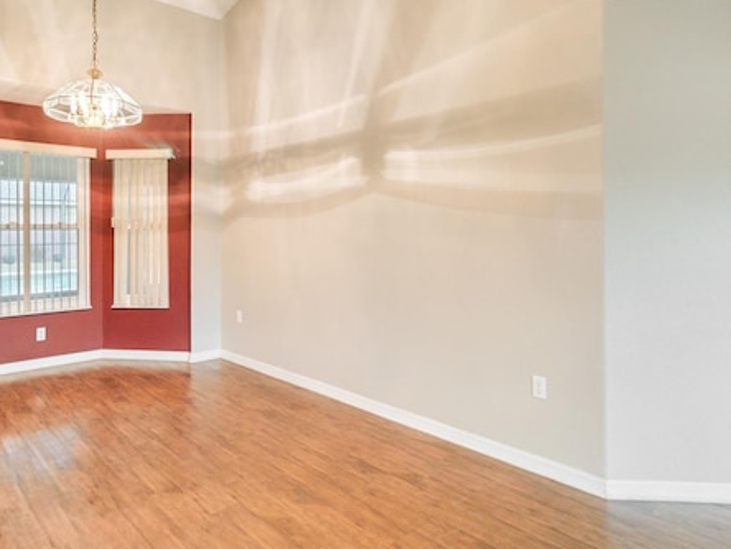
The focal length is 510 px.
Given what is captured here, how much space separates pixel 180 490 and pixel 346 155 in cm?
284

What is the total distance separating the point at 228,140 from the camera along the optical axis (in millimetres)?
5627

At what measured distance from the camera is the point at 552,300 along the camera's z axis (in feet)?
10.2

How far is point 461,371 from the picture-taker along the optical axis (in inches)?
139

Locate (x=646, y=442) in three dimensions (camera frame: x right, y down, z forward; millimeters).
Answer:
(1476, 899, 2934)

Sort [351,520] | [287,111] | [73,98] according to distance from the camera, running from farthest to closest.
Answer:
[287,111] → [73,98] → [351,520]

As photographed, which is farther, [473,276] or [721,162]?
[473,276]

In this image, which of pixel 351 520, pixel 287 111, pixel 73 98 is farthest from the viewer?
pixel 287 111

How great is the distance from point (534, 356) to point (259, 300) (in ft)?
9.73

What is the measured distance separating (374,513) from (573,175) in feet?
6.90

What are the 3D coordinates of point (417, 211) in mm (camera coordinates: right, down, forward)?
(352, -447, 3733)

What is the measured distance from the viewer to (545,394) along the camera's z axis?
314cm

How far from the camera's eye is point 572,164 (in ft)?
9.82

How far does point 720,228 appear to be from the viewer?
9.48 ft

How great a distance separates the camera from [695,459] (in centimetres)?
293

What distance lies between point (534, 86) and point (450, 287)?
52.1 inches

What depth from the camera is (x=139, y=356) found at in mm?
5496

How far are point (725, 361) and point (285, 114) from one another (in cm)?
386

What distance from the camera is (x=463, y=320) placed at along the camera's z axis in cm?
350

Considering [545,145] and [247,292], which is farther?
[247,292]

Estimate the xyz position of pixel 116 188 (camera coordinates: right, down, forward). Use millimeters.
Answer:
(-2778, -953, 5374)

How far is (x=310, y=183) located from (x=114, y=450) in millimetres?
2733

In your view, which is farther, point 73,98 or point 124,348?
point 124,348
